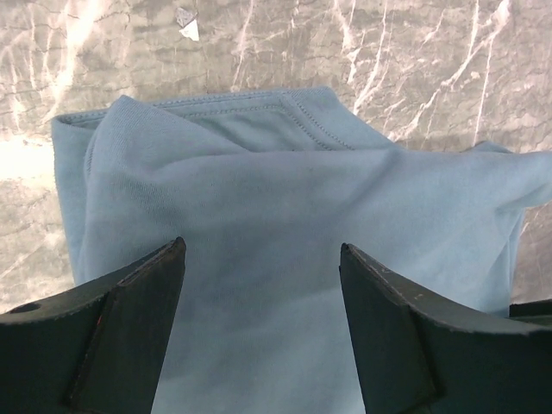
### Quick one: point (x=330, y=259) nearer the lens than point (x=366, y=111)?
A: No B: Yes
B: Yes

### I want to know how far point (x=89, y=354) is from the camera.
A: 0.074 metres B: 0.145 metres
A: 0.074 metres

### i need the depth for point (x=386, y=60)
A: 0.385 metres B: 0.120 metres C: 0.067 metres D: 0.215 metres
D: 0.215 metres

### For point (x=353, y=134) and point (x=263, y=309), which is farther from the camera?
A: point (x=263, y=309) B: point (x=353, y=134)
B: point (x=353, y=134)

